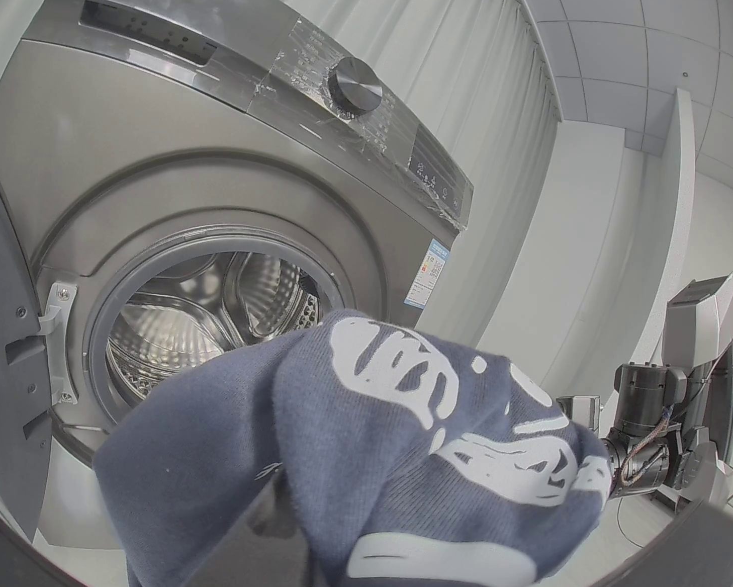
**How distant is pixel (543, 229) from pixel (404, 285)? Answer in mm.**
approximately 2536 millimetres

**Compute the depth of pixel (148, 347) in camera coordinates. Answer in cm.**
approximately 42.1 centimetres

